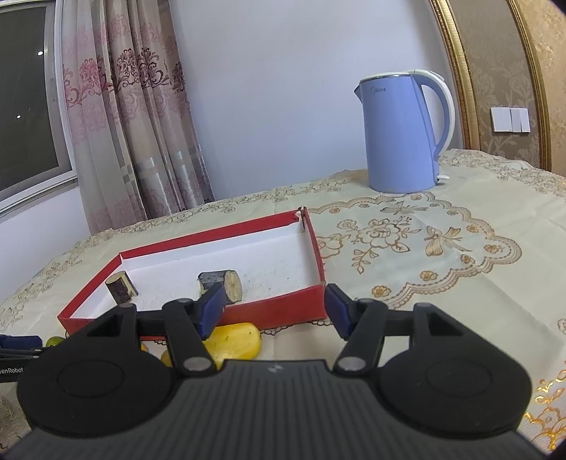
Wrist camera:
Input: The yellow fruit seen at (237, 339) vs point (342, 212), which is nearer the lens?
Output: It's the yellow fruit seen at (237, 339).
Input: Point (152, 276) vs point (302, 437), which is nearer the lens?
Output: It's point (302, 437).
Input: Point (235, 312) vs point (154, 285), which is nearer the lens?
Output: It's point (235, 312).
